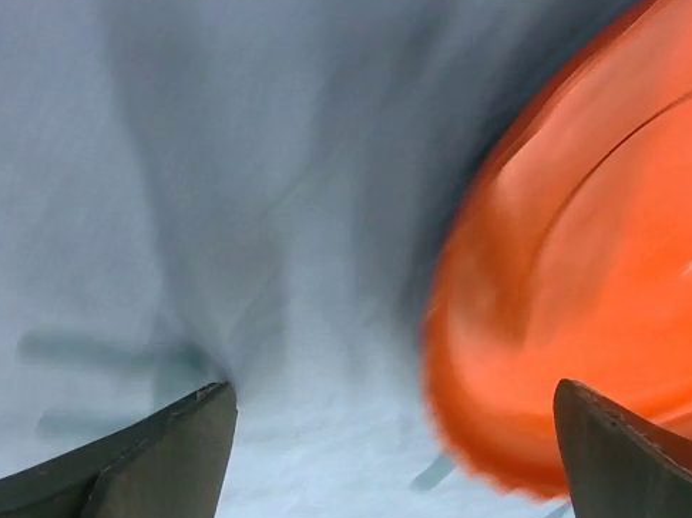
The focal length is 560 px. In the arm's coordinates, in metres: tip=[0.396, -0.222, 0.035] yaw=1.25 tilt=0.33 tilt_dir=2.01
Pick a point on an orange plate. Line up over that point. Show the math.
Orange plate: pixel (638, 265)
Where the gripper would land: (383, 368)
Offset right in the image: about 0.069 m
Offset up in the image: about 0.027 m
Image right, in the arm's axes = (cos(yaw), sin(yaw)) = (cos(1.25), sin(1.25)) = (0.315, 0.949)
Image up, in the arm's axes = (-sin(yaw), cos(yaw)) = (-0.949, 0.315)
Move = offset right * image right + offset up * image up = 0.069 * (0.315, 0.949) + 0.027 * (-0.949, 0.315) = (-0.004, 0.074) m
Goal = tip + move = (0.396, -0.222) + (-0.004, 0.074) = (0.392, -0.148) m
Length of the move = sqrt((-0.004)^2 + 0.074^2) = 0.074 m
Lined up to begin with (within 0.02 m)? 0.074 >= 0.02, so no
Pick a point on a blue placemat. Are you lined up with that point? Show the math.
Blue placemat: pixel (141, 194)
Where the gripper would land: (383, 368)
Offset right in the image: about -0.049 m
Offset up in the image: about 0.059 m
Image right, in the arm's axes = (cos(yaw), sin(yaw)) = (cos(1.25), sin(1.25)) = (0.315, 0.949)
Image up, in the arm's axes = (-sin(yaw), cos(yaw)) = (-0.949, 0.315)
Move = offset right * image right + offset up * image up = -0.049 * (0.315, 0.949) + 0.059 * (-0.949, 0.315) = (-0.071, -0.028) m
Goal = tip + move = (0.396, -0.222) + (-0.071, -0.028) = (0.325, -0.250) m
Length of the move = sqrt((-0.071)^2 + (-0.028)^2) = 0.076 m
Lined up (within 0.02 m)? 0.076 >= 0.02, so no
